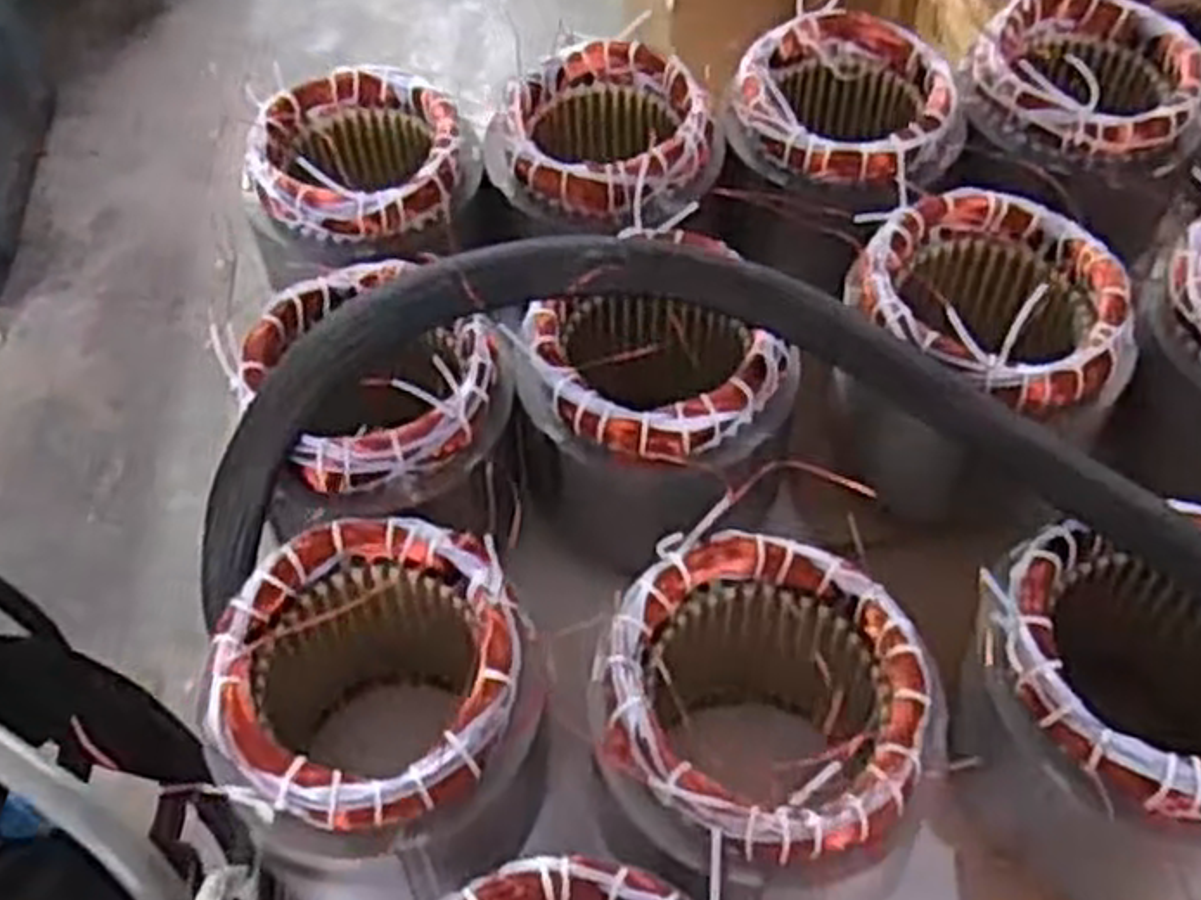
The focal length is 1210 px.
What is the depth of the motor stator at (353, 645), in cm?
59.0
